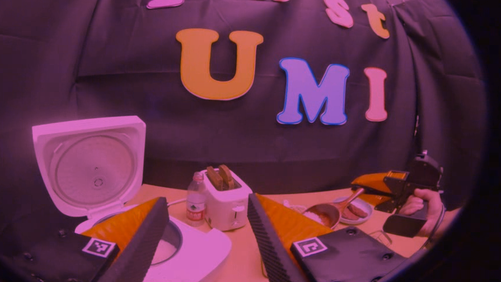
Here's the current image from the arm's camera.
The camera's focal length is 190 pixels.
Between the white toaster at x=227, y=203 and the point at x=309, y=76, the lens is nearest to the white toaster at x=227, y=203.
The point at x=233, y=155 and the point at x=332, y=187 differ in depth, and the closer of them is the point at x=233, y=155.
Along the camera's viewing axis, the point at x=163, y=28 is 60 centimetres out.
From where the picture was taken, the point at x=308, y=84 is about 77 centimetres away.
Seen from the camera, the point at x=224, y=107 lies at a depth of 75 centimetres.
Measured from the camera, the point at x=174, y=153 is 76 centimetres away.
